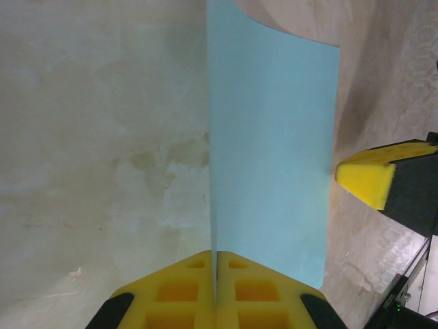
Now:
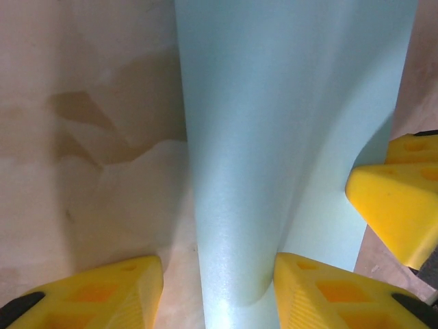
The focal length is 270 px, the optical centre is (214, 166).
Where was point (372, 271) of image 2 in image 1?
[346, 255]
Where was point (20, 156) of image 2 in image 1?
[190, 164]
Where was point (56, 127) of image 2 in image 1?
[204, 149]
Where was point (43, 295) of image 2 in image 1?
on the gripper
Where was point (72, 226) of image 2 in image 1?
[204, 205]
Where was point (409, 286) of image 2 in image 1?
[371, 272]
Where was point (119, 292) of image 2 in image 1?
on the gripper
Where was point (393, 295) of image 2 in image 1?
on the gripper
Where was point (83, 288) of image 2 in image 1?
on the gripper
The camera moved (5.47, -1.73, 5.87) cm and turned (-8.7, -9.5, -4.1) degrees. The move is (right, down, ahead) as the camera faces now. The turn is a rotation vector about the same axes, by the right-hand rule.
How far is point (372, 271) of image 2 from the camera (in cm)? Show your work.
Match in image 1: (346, 255)
Lens distortion: small
Corrected for the turn = (346, 255) rotated by (8.7, 9.5, 4.1) degrees = (394, 229)
Shift in y = 229 − 271 = -42 px
Pixels from centre = 229 − 166 = 63 px
Depth = (focal length × move down − pixels from centre × move ahead) ÷ shift = (270 × (-1.73) − 63 × 5.87) ÷ (-42) = (-467.1 − 369.81) ÷ (-42) = -836.91 ÷ (-42) = 19.9 cm
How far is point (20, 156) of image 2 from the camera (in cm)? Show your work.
Match in image 1: (190, 164)
Lens distortion: small
Corrected for the turn = (190, 164) rotated by (8.7, 9.5, 4.1) degrees = (237, 122)
Shift in x = 237 − 20 = 217 px
Pixels from centre = 237 − 214 = 23 px
Depth = (focal length × move right − pixels from centre × move ahead) ÷ shift = (270 × 5.47 − 23 × 5.87) ÷ 217 = (1476.9 − 135.01) ÷ 217 = 1341.89 ÷ 217 = 6.2 cm
